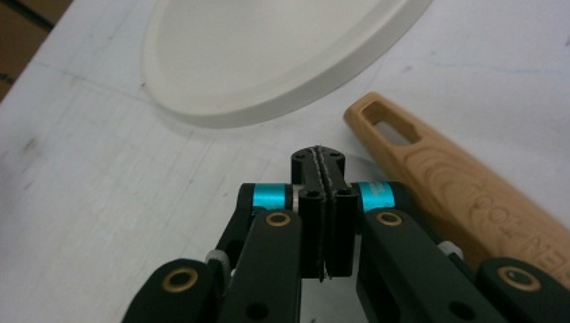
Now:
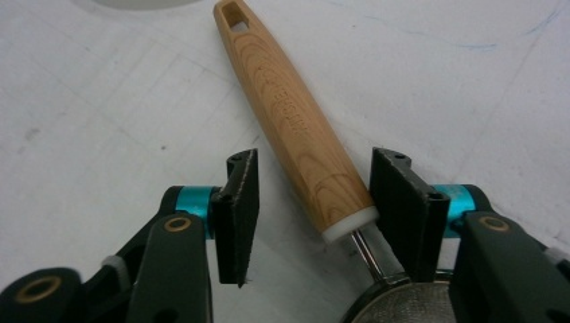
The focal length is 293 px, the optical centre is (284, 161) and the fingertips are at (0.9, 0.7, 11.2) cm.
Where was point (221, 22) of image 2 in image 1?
[363, 130]
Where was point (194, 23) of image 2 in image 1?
[313, 133]
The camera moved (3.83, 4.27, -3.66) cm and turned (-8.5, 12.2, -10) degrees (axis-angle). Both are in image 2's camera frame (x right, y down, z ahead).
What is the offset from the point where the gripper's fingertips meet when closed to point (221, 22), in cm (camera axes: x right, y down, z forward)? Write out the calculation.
Match in image 1: (363, 130)
Lens distortion: small
Without the rotation = (363, 130) rotated by (8.5, -12.2, 10) degrees = (308, 96)
Shift in x = 308 - 221 = 87 px
Pixels from centre = 308 - 284 = 24 px
Depth = (focal length * move right - pixels from centre * move ahead) / shift = (293 * 3.83 - 24 * (-3.66)) / 87 = (1122.19 - (-87.84)) / 87 = 1210.03 / 87 = 13.9 cm
Right of the camera = (x - centre x) * depth / focal length = (221 - 284) * 13.9 / 293 = -3.0 cm
Down from the camera = (y - centre y) * depth / focal length = (22 - 161) * 13.9 / 293 = -6.6 cm
From the fingertips = (right, down, depth) - fingertips = (-3.0, -6.6, 13.9) - (0.9, 0.7, 11.2) = (-3.9, -7.3, 2.7) cm
Would closing now pinch that exact spot? no
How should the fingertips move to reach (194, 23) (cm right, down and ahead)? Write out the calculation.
Match in image 1: (313, 133)
Lens distortion: small
Without the rotation = (313, 133) rotated by (8.5, -12.2, 10) degrees = (259, 88)
Shift in x = 259 - 194 = 65 px
Pixels from centre = 259 - 284 = -25 px
Depth = (focal length * move right - pixels from centre * move ahead) / shift = (293 * 3.83 - (-25) * (-3.66)) / 65 = (1122.19 - 91.5) / 65 = 1030.69 / 65 = 15.9 cm
Right of the camera = (x - centre x) * depth / focal length = (194 - 284) * 15.9 / 293 = -4.9 cm
Down from the camera = (y - centre y) * depth / focal length = (23 - 161) * 15.9 / 293 = -7.5 cm
From the fingertips = (right, down, depth) - fingertips = (-4.9, -7.5, 15.9) - (0.9, 0.7, 11.2) = (-5.8, -8.2, 4.7) cm
Would closing now pinch that exact spot? no
